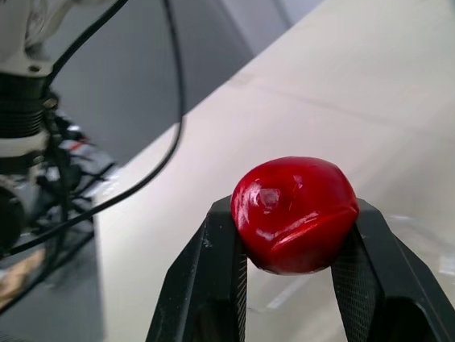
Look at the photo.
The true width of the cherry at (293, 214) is 2.8 centimeters.
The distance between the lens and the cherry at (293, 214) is 6.7 centimeters.
